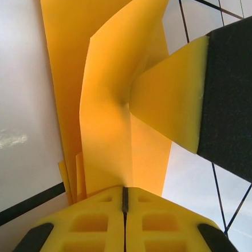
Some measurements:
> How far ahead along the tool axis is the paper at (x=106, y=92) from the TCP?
18 millimeters
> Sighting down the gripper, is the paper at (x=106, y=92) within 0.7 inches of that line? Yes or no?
no
